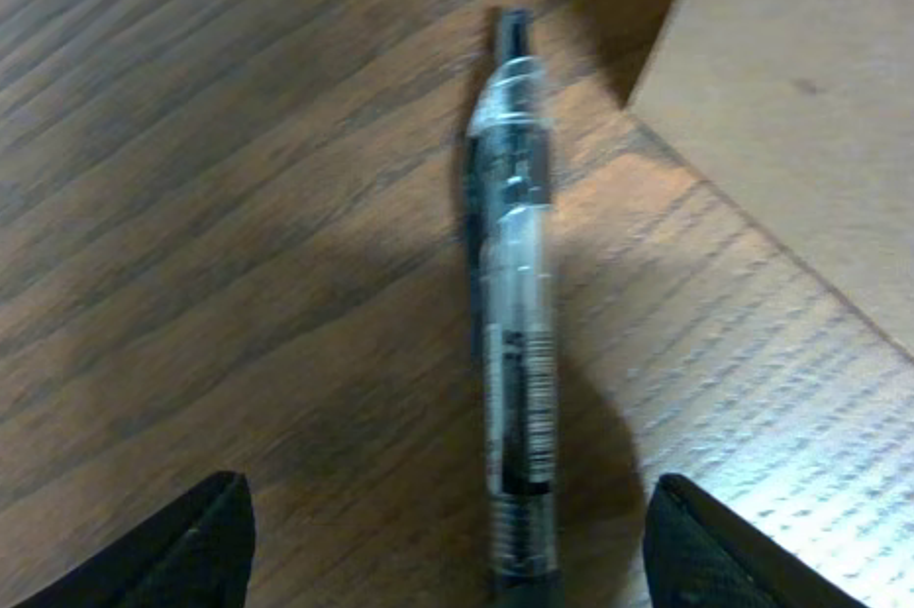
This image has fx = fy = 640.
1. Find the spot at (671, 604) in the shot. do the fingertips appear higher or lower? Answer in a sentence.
In the shot, the fingertips appear higher than the spot at (671, 604).
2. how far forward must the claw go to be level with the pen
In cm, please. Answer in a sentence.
In the pointing direction, the distance still to close between the jaws and the pen is 1.5 cm.
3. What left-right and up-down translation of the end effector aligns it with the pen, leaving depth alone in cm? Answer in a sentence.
Lining up the fingers on the pen means moving them 1.1 cm right and 2.3 cm up.
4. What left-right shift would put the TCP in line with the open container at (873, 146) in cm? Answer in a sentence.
Lining my fingers up with the open container takes a sideways move of 4.6 cm right.
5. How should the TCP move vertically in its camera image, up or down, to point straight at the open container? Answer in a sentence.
To point straight at the open container, the robot's hand shifts in its camera picture up.
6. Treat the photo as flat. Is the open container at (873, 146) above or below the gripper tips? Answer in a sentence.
In the photo, the open container at (873, 146) is above the gripper tips.
